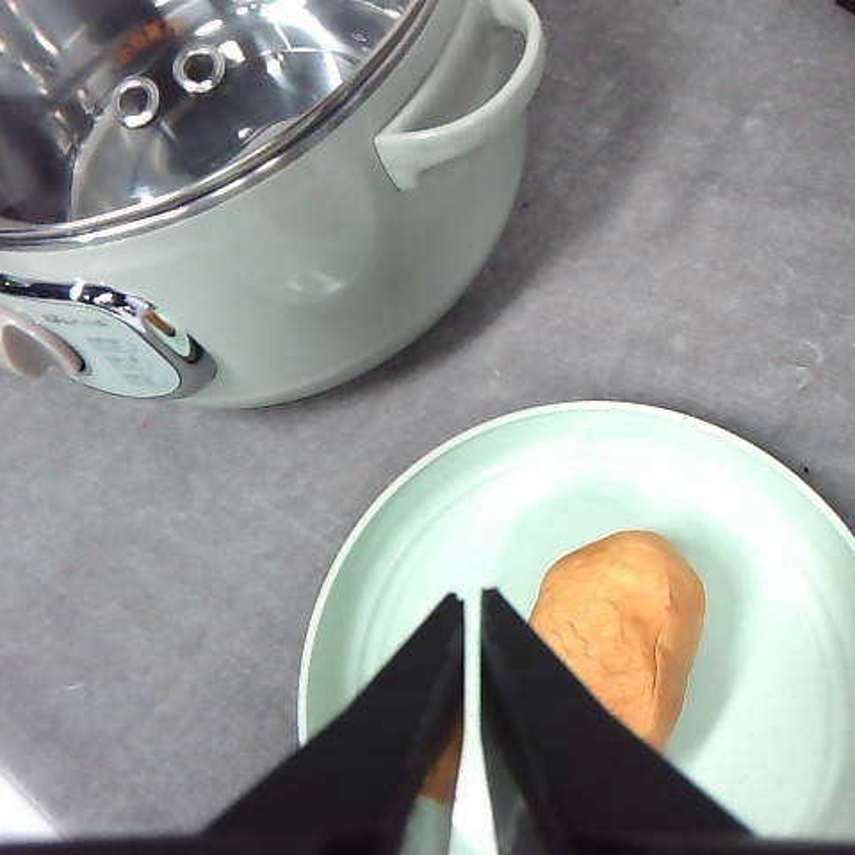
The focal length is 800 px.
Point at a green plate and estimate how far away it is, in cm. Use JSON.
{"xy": [419, 535], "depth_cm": 31.6}
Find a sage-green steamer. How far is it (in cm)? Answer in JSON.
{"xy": [330, 268], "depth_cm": 28.3}
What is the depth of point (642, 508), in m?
0.307
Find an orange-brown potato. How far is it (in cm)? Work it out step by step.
Pixel: (626, 626)
Endpoints: (572, 552), (689, 679)
Span in pixels = √((689 − 572)² + (679 − 552)²) = 173 px
Physical span ≈ 5.2 cm
Distance = focal length × physical span / span in pixels = 800 × 5.2 / 173 = 24.0 cm
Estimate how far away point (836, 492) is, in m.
0.299
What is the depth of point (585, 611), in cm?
24.4
